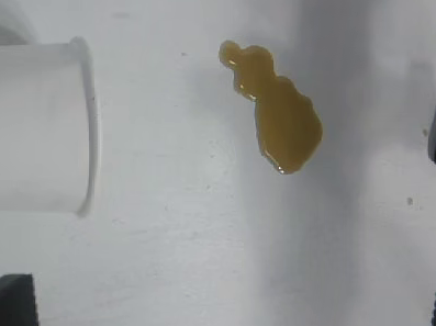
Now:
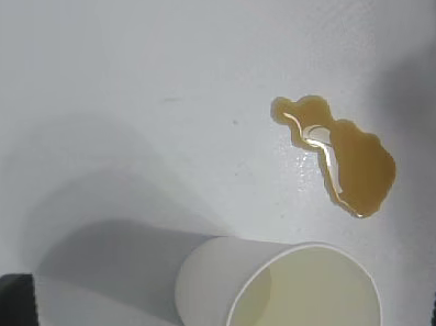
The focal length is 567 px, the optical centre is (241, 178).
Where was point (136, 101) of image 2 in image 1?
[91, 10]
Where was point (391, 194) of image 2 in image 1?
[313, 158]
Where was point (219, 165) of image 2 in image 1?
[161, 93]
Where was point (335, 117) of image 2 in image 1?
[277, 73]
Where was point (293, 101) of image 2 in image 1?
[241, 48]
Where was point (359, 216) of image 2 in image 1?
[281, 172]
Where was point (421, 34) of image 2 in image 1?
[364, 15]
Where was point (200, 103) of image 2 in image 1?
[153, 28]
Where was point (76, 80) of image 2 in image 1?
out of view
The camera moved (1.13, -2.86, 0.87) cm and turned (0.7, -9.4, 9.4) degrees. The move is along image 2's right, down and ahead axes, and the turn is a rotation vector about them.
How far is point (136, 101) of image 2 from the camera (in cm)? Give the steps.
In image 1: (91, 10)
Lens distortion: small
Corrected for the turn = (91, 10) rotated by (-0.7, 9.4, -9.4) degrees = (163, 41)
Parallax in y = 41 - 101 = -60 px
Pixels from centre = 41 - 178 = -137 px
Depth = (focal length × move down - pixels from centre × move ahead) / parallax = (567 × (-2.86) - (-137) × 0.87) / (-60) = (-1621.62 - (-119.19)) / (-60) = -1502.43 / (-60) = 25.0 cm
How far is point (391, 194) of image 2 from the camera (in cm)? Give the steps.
In image 1: (313, 158)
Lens distortion: small
Corrected for the turn = (313, 158) rotated by (-0.7, 9.4, -9.4) degrees = (406, 145)
Parallax in y = 145 - 194 = -49 px
Pixels from centre = 145 - 178 = -33 px
Depth = (focal length × move down - pixels from centre × move ahead) / parallax = (567 × (-2.86) - (-33) × 0.87) / (-49) = (-1621.62 - (-28.71)) / (-49) = -1592.91 / (-49) = 32.5 cm
